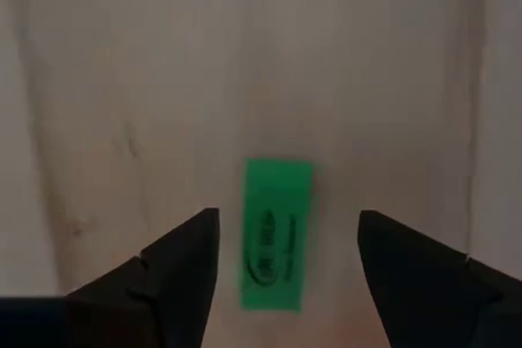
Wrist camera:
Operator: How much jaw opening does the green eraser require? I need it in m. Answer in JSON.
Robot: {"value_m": 0.021}
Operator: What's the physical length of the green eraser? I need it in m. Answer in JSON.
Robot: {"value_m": 0.051}
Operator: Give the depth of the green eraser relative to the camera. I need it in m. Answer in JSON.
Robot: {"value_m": 0.124}
